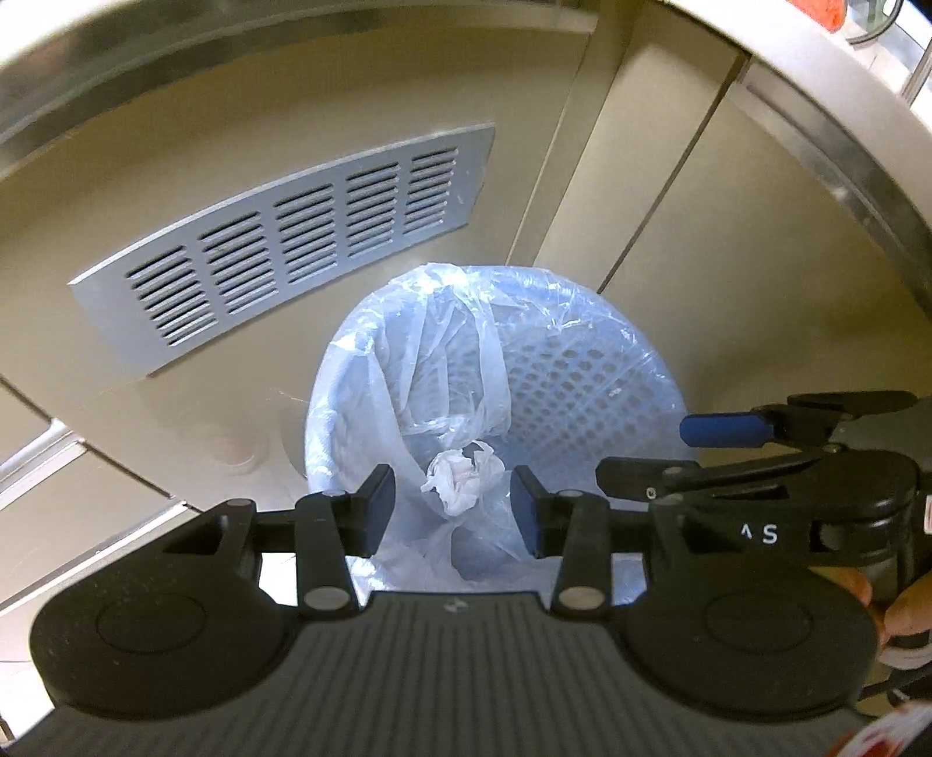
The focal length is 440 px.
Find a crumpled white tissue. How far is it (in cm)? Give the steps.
Location: (459, 475)
Opposite edges: (439, 495), (492, 448)
Apparent size = √((492 - 439)² + (495 - 448)²) = 71 px
Physical size ≈ 6.8 cm
Distance = focal length × physical size / apparent size = 440 × 6.8 / 71 = 42.1 cm
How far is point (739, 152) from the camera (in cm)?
19.5
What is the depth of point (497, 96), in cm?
20.0
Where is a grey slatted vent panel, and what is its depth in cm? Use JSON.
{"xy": [290, 245], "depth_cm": 20.2}
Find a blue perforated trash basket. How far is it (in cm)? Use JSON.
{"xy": [589, 372], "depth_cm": 32.2}
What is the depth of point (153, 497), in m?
0.288
